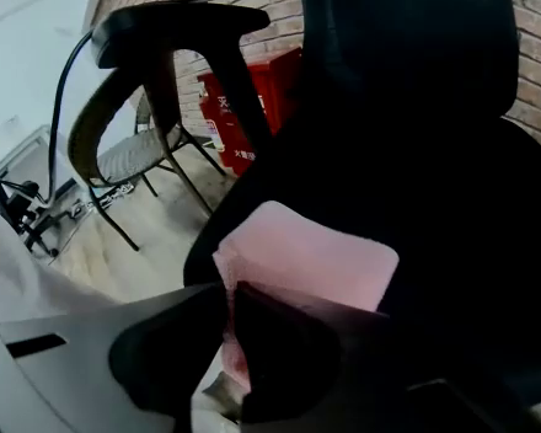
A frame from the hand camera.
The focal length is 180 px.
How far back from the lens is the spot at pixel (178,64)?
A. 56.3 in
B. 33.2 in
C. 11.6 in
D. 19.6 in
B

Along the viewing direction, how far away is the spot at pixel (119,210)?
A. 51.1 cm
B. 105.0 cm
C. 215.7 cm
B

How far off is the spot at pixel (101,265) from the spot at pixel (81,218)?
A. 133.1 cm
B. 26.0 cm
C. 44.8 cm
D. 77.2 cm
D

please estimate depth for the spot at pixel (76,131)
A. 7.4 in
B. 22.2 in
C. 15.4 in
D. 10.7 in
D

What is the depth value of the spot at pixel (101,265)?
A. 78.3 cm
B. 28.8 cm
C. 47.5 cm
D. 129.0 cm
A

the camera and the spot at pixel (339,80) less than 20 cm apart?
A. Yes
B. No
B

